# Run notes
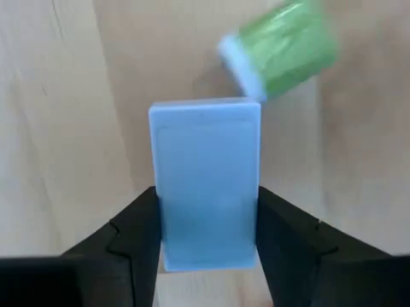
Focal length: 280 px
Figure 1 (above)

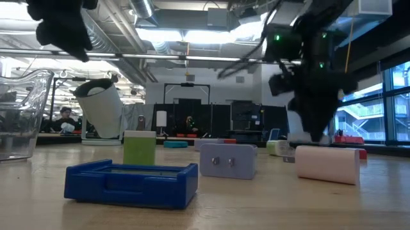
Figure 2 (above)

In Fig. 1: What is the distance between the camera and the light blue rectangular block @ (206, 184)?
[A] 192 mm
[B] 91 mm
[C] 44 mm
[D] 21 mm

[B]

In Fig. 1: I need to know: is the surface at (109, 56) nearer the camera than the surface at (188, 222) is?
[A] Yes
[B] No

[B]

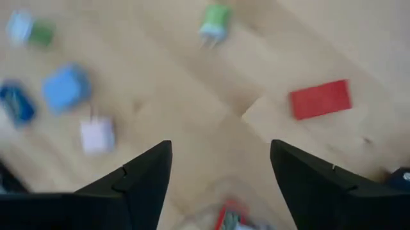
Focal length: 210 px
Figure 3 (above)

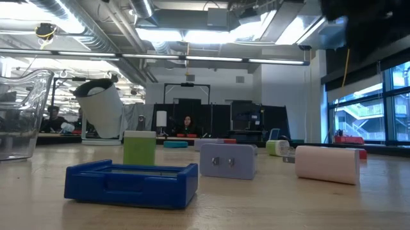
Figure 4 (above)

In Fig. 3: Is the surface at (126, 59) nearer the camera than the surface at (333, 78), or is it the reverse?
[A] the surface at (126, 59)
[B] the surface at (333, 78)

[B]

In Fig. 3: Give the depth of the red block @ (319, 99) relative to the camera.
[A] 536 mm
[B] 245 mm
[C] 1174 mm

[B]

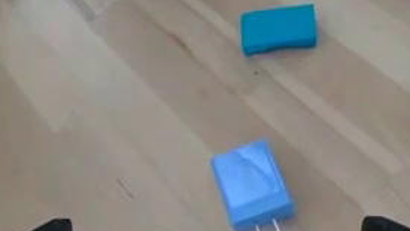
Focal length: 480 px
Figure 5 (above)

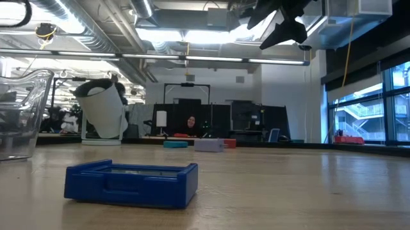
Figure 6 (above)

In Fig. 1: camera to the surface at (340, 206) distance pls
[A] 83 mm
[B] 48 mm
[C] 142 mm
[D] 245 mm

[C]

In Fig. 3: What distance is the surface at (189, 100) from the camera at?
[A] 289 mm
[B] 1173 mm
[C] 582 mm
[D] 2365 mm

[A]

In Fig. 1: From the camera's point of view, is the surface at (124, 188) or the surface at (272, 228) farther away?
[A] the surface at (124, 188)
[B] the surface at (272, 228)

[A]

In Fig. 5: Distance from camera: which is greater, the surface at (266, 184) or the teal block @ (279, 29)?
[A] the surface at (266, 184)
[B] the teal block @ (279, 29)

[B]

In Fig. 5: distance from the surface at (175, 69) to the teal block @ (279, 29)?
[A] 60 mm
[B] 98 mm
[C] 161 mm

[B]

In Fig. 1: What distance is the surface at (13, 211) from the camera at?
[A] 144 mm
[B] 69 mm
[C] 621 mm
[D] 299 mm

[A]

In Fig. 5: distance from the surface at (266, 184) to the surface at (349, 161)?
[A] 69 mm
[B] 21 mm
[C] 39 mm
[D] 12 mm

[A]

